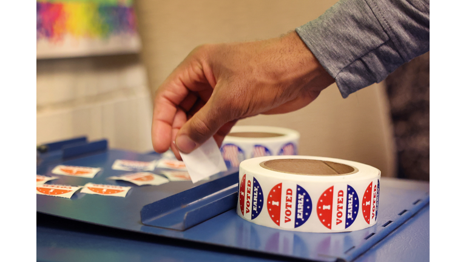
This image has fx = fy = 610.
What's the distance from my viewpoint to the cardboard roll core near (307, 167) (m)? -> Approximately 0.476 metres.
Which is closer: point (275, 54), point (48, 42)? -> Point (275, 54).
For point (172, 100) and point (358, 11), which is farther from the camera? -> Point (172, 100).
